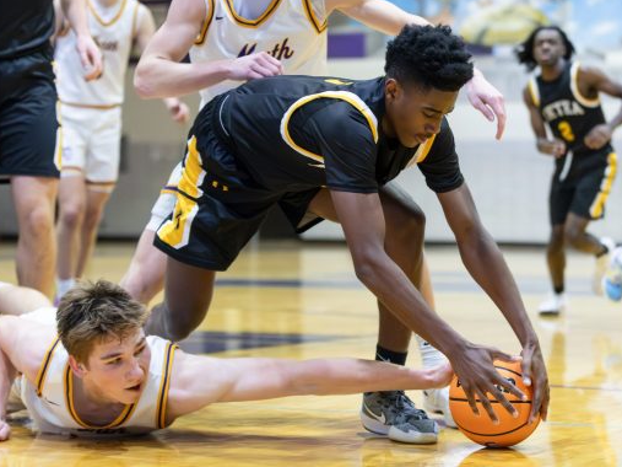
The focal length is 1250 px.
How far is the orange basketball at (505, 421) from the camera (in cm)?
357.6
